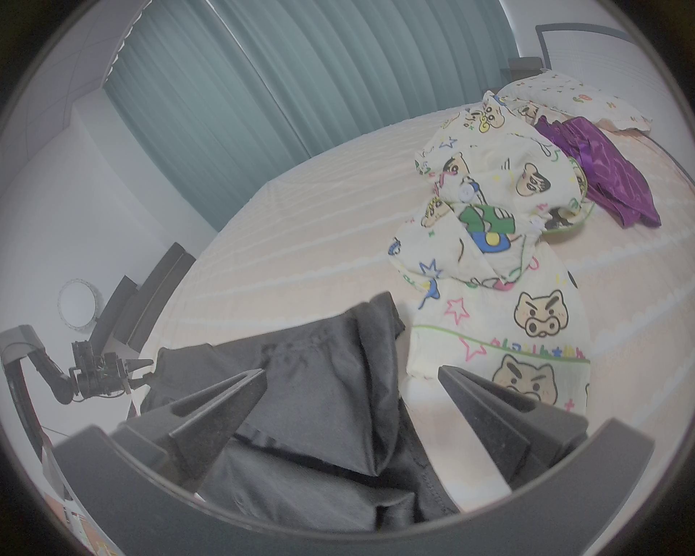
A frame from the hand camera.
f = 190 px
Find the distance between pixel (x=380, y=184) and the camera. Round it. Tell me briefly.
Pixel (x=380, y=184) lies at roughly 37 centimetres from the camera.
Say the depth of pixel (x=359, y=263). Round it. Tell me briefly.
Pixel (x=359, y=263) lies at roughly 25 centimetres from the camera.
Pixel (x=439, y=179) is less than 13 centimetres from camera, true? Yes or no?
No.
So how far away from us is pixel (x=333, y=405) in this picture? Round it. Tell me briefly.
The range from the camera to pixel (x=333, y=405) is 13 centimetres.
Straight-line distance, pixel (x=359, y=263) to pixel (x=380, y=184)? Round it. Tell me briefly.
Between pixel (x=359, y=263) and pixel (x=380, y=184), the distance is 22 centimetres.
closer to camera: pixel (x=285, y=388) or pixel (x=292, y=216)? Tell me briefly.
The nearer to the camera, of pixel (x=285, y=388) and pixel (x=292, y=216), is pixel (x=285, y=388).
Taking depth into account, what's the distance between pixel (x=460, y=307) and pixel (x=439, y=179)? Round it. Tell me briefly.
From pixel (x=460, y=307) to pixel (x=439, y=179) it is 13 centimetres.
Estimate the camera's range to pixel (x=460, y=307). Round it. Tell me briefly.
Seen from the camera, pixel (x=460, y=307) lies at a depth of 14 centimetres.
